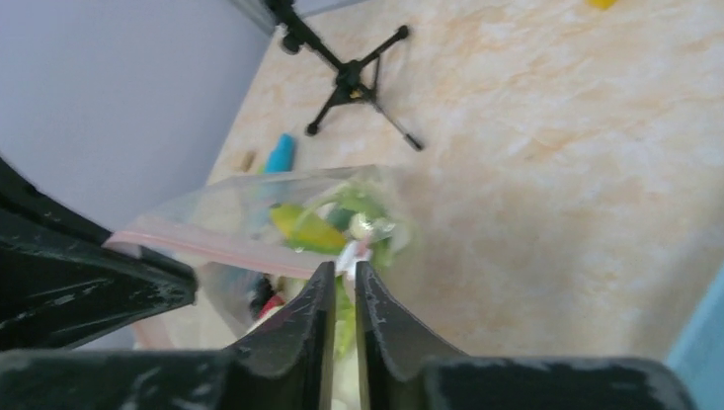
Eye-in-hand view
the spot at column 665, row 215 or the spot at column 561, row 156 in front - the spot at column 665, row 215
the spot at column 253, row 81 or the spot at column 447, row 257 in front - the spot at column 447, row 257
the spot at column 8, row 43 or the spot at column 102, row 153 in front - the spot at column 8, row 43
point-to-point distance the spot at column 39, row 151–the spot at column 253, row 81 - 14.1 inches
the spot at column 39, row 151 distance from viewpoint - 24.3 inches
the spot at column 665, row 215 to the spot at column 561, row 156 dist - 3.8 inches
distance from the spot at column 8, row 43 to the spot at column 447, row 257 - 25.7 inches
